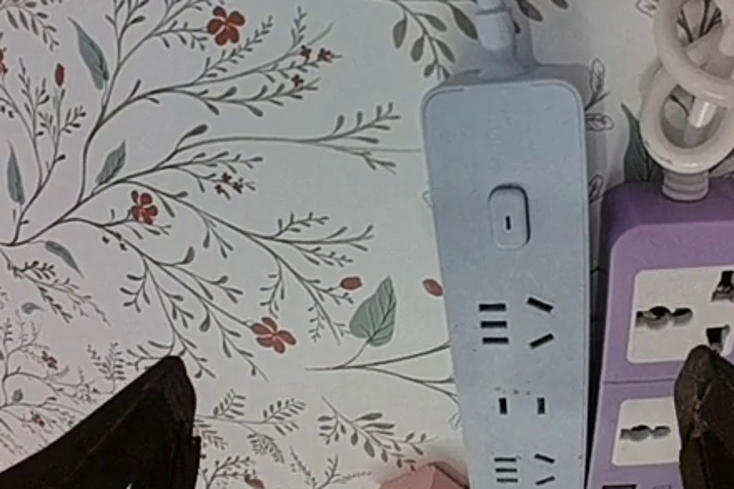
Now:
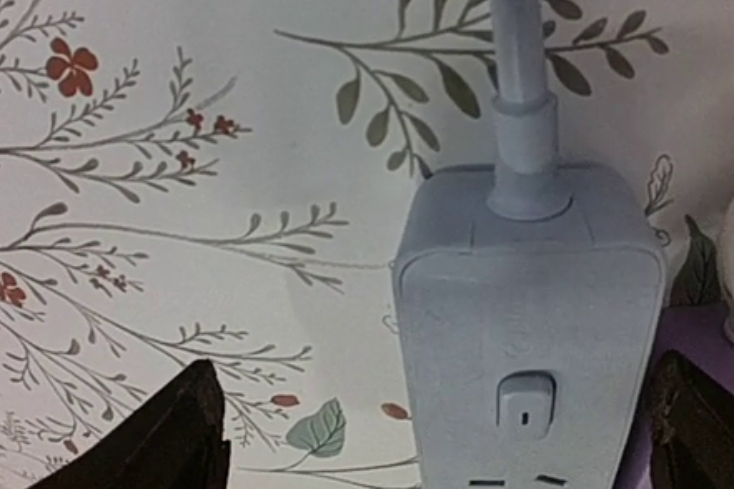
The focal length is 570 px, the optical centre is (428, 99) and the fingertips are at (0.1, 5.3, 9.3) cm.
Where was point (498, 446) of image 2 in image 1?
[495, 260]
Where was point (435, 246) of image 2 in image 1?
[442, 89]
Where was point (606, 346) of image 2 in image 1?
[555, 161]
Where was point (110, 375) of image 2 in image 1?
[215, 278]
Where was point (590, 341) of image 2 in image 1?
[543, 157]
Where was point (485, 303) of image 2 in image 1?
[474, 127]
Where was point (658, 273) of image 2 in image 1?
[577, 103]
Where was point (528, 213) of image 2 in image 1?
[497, 73]
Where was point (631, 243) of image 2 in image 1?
[557, 81]
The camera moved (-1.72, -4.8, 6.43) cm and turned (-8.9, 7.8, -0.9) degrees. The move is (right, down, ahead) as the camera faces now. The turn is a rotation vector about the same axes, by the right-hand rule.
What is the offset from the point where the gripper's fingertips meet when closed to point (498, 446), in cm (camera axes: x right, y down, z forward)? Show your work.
In image 1: (495, 260)
Lens distortion: too large to triangulate
Depth ≈ 9.9 cm
Right of the camera ≈ 1.4 cm
Down from the camera ≈ 7.0 cm
From the fingertips = (right, down, depth) - fingertips = (1.4, 7.0, 9.9) - (0.1, 5.3, 9.3) = (1.3, 1.7, 0.6) cm
Between the fingers? no
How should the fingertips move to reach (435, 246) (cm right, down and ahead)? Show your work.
In image 1: (442, 89)
Lens distortion: small
With the camera's turn undone = (442, 89) rotated by (8.9, -7.8, 0.9) degrees = (364, -1)
Parallax in y = -1 - 246 = -247 px
Pixels from centre = -1 - 99 = -100 px
Depth = (focal length * move down - pixels from centre * move ahead) / parallax = (570 * (-4.8) - (-100) * 6.43) / (-247) = (-2736 - (-643)) / (-247) = -2093 / (-247) = 8.5 cm
Right of the camera = (x - centre x) * depth / focal length = (435 - 428) * 8.5 / 570 = 0.1 cm
Down from the camera = (y - centre y) * depth / focal length = (246 - 99) * 8.5 / 570 = 2.2 cm
From the fingertips = (right, down, depth) - fingertips = (0.1, 2.2, 8.5) - (0.1, 5.3, 9.3) = (0.0, -3.1, -0.8) cm
Between the fingers? no
